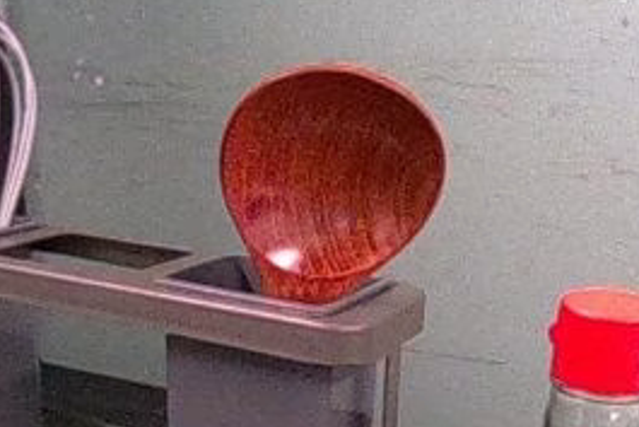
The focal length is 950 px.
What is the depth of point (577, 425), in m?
0.240
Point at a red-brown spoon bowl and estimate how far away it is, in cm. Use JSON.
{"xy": [333, 148], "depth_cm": 26.3}
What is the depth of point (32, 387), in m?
0.392
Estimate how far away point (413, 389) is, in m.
0.912
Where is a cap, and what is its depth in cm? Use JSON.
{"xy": [606, 334], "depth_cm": 22.5}
